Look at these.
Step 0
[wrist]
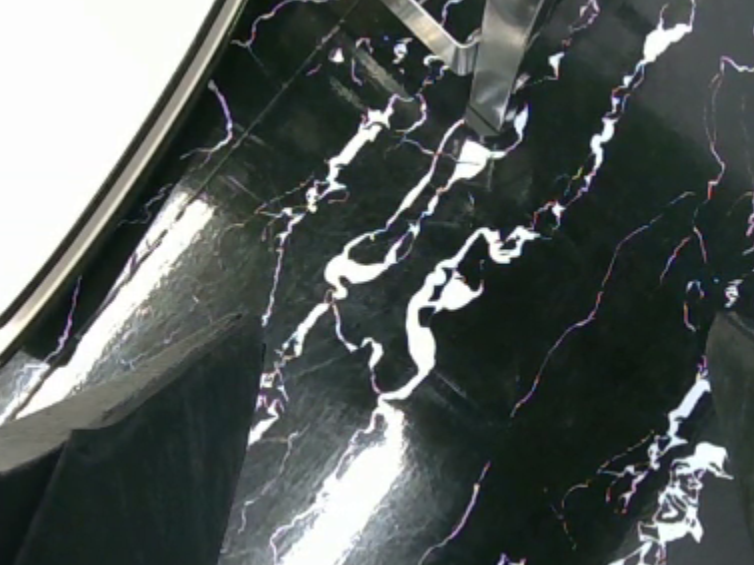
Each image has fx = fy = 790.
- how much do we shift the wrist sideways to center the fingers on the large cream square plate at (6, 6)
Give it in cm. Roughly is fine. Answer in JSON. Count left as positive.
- {"left_cm": 20}
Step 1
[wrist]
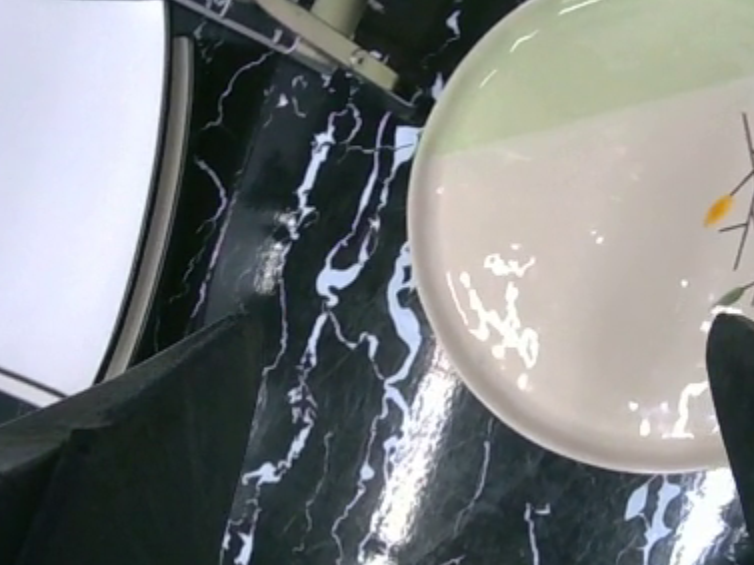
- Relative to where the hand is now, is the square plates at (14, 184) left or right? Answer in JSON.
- {"value": "left"}
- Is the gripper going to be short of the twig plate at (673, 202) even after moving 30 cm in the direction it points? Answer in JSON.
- {"value": false}
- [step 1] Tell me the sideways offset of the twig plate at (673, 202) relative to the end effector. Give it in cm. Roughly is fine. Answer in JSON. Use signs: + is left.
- {"left_cm": -8}
